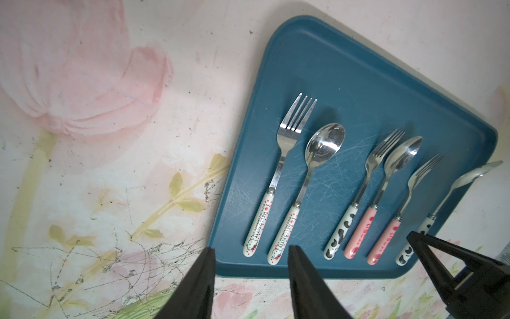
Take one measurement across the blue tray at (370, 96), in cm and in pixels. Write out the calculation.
Physical span: about 27.6 cm
Edges: (269, 277), (398, 67)
Span in the image = sqrt((398 - 269)^2 + (277 - 67)^2) = 246 px
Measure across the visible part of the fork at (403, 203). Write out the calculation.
Physical span: about 17.7 cm
Edges: (367, 261), (433, 156)
Span in the image = sqrt((433 - 367)^2 + (261 - 156)^2) = 124 px
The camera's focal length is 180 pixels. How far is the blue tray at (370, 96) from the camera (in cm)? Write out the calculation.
Depth = focal length * physical span / span in the image = 180 * 27.6 / 246 = 20.2 cm
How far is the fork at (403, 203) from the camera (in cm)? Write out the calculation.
Depth = focal length * physical span / span in the image = 180 * 17.7 / 124 = 25.7 cm
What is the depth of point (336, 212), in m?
0.24
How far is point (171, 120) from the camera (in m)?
0.16
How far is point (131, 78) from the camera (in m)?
0.14
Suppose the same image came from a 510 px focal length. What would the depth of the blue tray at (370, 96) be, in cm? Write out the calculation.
Depth = focal length * physical span / span in the image = 510 * 27.6 / 246 = 57.2 cm
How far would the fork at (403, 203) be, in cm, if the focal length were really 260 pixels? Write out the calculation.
Depth = focal length * physical span / span in the image = 260 * 17.7 / 124 = 37.1 cm
